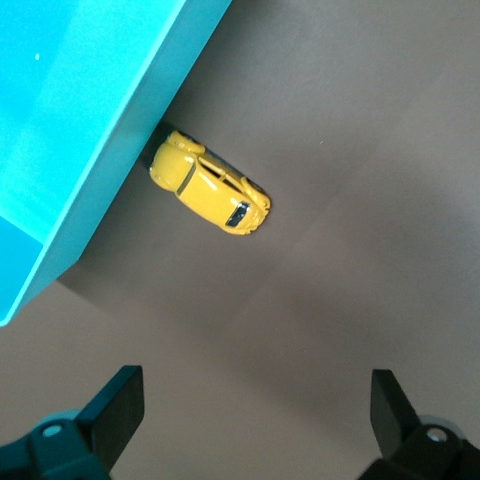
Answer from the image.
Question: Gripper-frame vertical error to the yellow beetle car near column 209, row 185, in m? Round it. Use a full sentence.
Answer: The TCP, moving up or down in the gripper's own frame to center on the yellow beetle car near column 209, row 185, needs to go 0.10 m up.

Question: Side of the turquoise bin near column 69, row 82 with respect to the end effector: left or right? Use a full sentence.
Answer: In this image, the turquoise bin near column 69, row 82 sits on the gripper's left.

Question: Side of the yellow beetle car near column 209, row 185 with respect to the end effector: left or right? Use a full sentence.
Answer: In this image, the yellow beetle car near column 209, row 185 sits on the gripper's left.

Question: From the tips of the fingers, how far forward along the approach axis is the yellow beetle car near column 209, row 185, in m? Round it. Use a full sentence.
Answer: The fingertips would draw level with the yellow beetle car near column 209, row 185 after a forward move of 0.15 m.

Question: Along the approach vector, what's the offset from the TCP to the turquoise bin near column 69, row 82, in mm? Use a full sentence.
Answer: The forward distance from the fingertips along the approach axis to the turquoise bin near column 69, row 82 is 178 mm.

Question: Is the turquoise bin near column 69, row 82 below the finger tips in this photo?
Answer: No.

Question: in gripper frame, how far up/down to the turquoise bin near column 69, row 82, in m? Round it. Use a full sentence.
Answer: The up/down move of the end effector in its own frame that lines it up with the turquoise bin near column 69, row 82 is 0.18 m up.

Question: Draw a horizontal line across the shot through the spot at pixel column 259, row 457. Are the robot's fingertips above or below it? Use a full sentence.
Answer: In the shot, the robot's fingertips are above the spot at pixel column 259, row 457.

